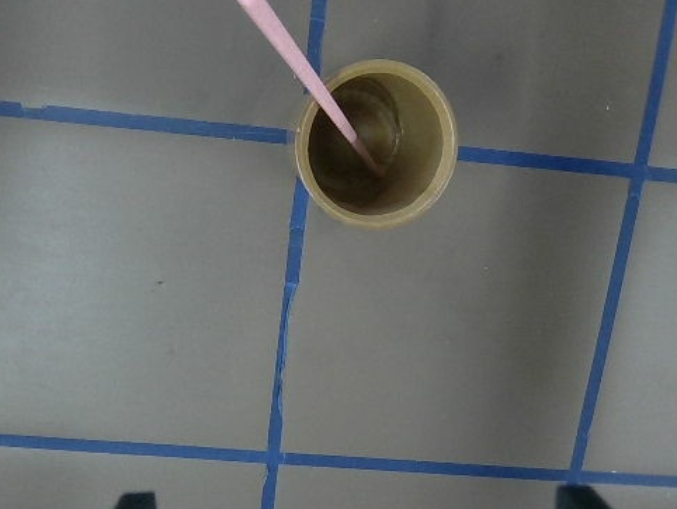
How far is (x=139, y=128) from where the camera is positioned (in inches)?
16.84

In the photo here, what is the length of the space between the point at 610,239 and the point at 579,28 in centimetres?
14.7

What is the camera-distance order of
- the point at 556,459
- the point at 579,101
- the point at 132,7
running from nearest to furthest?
the point at 132,7 < the point at 579,101 < the point at 556,459

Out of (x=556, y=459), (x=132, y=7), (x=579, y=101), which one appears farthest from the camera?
(x=556, y=459)

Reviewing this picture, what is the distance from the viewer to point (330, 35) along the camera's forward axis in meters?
0.430

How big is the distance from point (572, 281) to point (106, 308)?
0.334 metres

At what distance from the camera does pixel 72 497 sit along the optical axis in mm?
474

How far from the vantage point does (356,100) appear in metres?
0.431

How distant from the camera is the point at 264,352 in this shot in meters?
0.468

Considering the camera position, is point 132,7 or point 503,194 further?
point 503,194

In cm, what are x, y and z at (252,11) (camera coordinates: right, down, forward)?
(-3.0, -8.5, 22.9)

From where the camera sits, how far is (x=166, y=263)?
447mm

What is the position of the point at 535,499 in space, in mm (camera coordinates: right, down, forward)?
(154, 192, 515)

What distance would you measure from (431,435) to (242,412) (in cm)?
14.4

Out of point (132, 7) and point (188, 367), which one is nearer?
point (132, 7)

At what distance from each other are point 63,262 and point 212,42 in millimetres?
179

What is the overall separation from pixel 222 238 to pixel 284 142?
7.8cm

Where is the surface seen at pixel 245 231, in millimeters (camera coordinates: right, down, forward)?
(-65, -16, 449)

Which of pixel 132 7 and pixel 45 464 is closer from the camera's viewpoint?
pixel 132 7

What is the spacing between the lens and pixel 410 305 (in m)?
0.473

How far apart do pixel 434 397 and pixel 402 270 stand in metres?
0.101

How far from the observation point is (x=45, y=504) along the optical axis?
18.61 inches

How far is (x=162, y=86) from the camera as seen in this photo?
1.391ft
